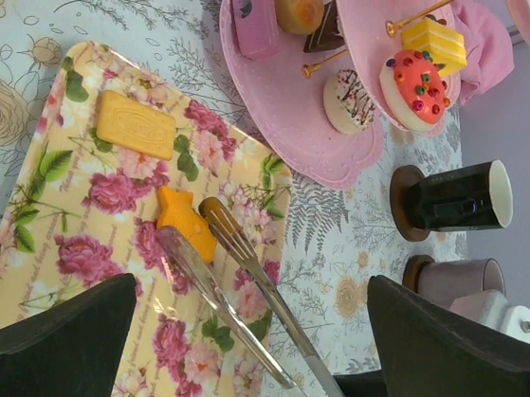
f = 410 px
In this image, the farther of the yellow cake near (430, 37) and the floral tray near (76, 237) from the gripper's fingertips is the yellow cake.
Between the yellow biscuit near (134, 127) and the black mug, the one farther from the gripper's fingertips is the black mug.
